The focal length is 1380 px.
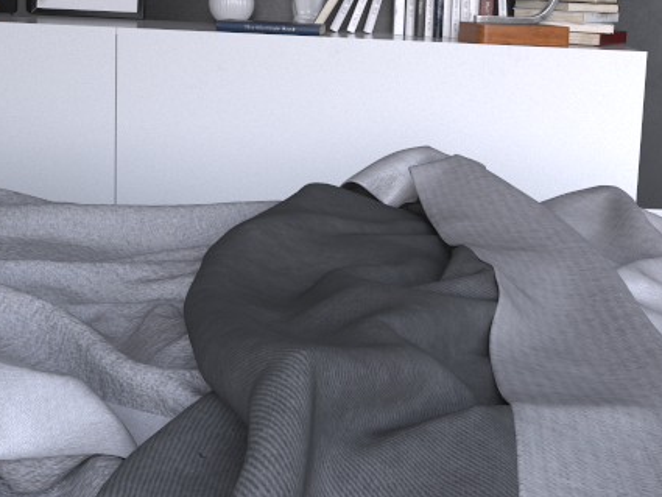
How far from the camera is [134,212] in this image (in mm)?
2017

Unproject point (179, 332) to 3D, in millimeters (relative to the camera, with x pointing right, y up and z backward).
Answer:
(-156, -88, -1463)

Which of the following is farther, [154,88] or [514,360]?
[154,88]

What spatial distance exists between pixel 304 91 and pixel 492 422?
2855mm

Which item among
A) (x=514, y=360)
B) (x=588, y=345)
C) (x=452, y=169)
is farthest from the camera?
(x=452, y=169)

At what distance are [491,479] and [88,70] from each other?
3.03 meters

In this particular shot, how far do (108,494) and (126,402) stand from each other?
33 centimetres

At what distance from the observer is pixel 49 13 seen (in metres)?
4.34

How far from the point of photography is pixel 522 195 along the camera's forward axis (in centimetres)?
207

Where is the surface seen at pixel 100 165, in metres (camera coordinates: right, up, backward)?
(-0.63, 0.23, -3.90)

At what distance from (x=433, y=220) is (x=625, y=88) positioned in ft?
6.41

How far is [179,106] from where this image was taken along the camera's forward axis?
3.86 metres

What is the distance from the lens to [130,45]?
383 centimetres

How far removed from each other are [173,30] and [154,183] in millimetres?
427

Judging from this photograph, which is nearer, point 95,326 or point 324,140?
point 95,326

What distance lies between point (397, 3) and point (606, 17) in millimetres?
647

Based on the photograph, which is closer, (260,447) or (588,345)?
(260,447)

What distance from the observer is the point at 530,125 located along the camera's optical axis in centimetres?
387

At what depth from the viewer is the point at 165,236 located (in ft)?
6.67

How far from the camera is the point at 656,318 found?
5.57ft

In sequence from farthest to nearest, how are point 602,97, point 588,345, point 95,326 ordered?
point 602,97, point 95,326, point 588,345

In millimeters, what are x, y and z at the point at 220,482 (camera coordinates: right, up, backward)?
(-78, -167, -1004)

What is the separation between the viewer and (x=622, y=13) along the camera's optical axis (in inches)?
175
